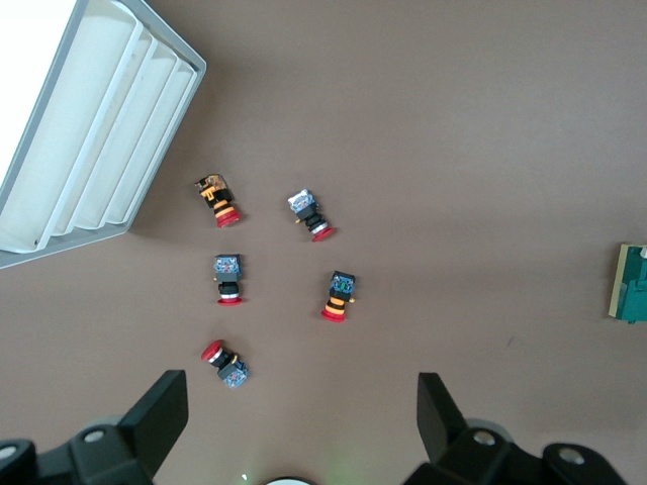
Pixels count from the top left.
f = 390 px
> Is the table near (300,414) set back farther from the camera than point (16,133)? (Y/N)
Y
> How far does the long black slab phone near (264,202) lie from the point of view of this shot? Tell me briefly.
I can't spot any long black slab phone.
